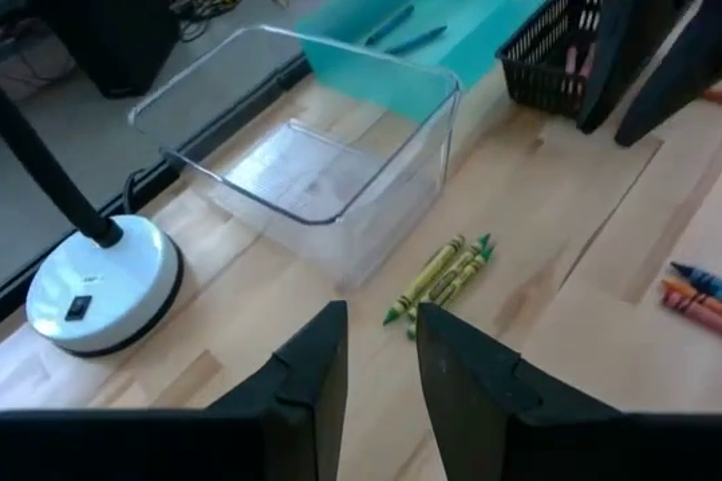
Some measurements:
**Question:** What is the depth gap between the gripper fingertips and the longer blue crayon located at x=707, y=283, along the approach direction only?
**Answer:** 153 mm.

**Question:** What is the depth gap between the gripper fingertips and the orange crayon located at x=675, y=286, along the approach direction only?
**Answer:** 155 mm.

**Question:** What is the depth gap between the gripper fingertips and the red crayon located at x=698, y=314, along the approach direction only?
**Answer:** 138 mm.

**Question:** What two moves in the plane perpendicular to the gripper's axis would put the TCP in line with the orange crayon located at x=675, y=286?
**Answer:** Right 203 mm, down 64 mm.

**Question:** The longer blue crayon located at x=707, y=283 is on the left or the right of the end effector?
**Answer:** Right.

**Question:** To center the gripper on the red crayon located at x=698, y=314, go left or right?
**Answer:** Right.

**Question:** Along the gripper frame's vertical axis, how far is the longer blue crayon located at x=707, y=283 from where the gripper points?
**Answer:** Down 61 mm.

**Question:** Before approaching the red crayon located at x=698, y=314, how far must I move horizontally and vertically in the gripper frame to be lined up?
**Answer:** Right 207 mm, down 75 mm.

